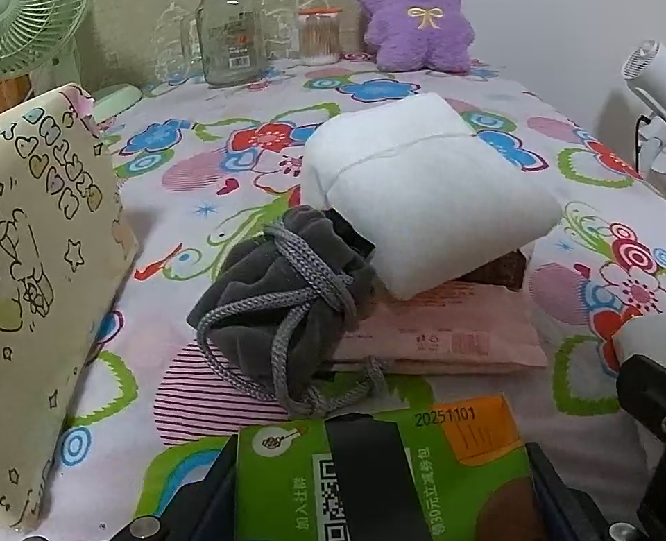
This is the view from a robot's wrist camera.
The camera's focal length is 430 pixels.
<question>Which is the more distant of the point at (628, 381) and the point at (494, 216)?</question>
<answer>point at (494, 216)</answer>
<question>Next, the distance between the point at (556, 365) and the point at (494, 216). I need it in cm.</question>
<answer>5.8</answer>
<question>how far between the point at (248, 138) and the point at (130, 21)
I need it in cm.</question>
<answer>42.9</answer>
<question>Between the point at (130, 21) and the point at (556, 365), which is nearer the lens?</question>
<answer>point at (556, 365)</answer>
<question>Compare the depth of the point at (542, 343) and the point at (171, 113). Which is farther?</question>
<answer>point at (171, 113)</answer>
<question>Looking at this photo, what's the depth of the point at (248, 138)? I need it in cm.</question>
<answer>32.5</answer>
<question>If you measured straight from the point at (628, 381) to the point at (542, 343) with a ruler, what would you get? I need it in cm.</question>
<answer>3.9</answer>
